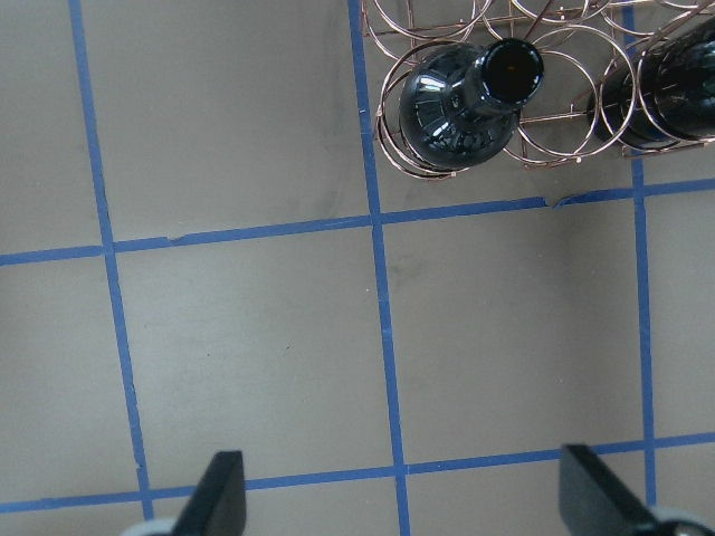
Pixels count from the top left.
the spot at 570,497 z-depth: 14 centimeters.
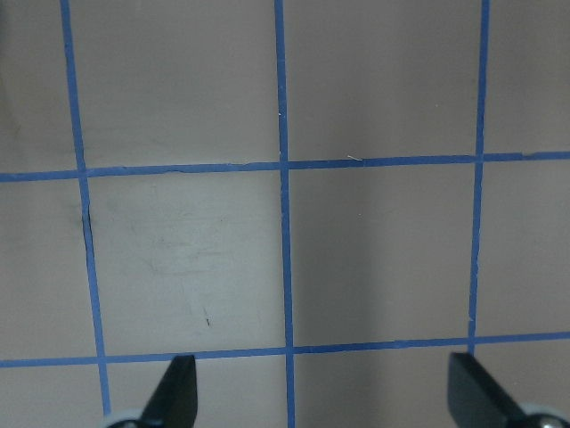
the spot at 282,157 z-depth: 50 centimeters.
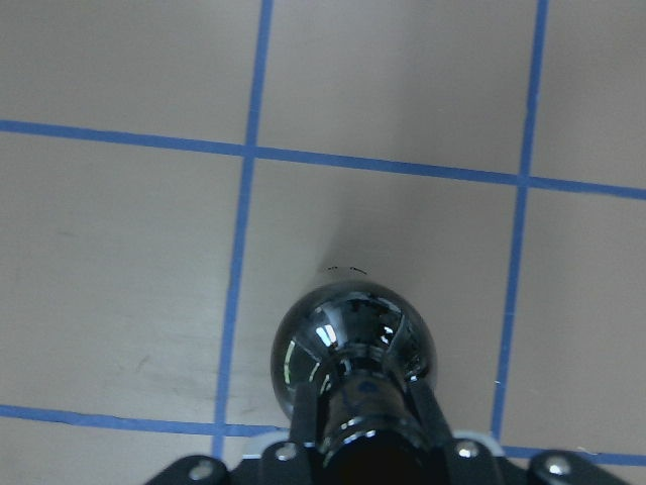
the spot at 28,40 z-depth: 39 centimeters.
